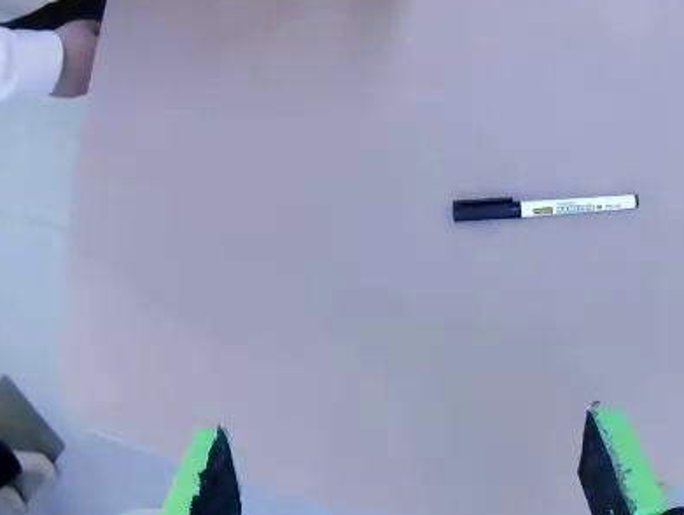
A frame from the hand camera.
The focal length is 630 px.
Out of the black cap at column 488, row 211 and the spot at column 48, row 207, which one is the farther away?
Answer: the spot at column 48, row 207
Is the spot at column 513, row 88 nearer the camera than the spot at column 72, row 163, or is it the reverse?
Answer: the spot at column 513, row 88
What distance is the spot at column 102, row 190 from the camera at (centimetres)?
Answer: 53.1 cm
